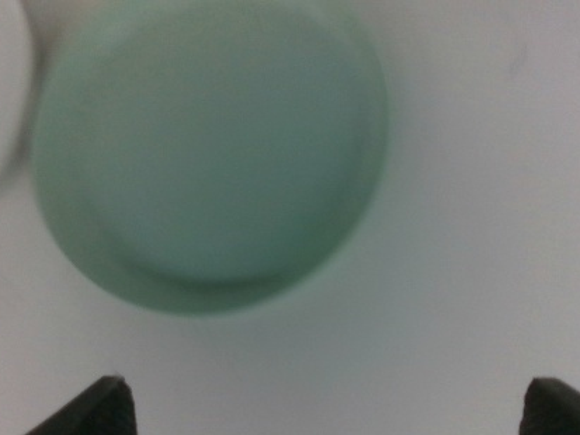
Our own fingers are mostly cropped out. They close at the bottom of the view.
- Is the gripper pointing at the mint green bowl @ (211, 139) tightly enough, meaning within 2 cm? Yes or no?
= no
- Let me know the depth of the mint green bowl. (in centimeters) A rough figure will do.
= 33
